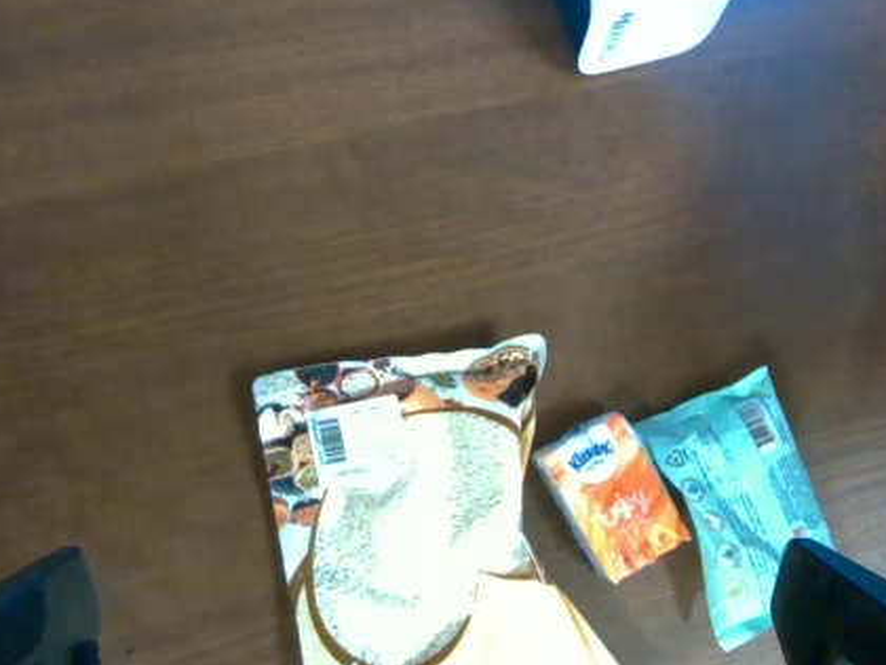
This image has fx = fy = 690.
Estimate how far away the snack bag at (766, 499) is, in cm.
37.4
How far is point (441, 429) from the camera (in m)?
0.352
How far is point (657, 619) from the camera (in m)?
0.369
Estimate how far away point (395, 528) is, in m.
0.348
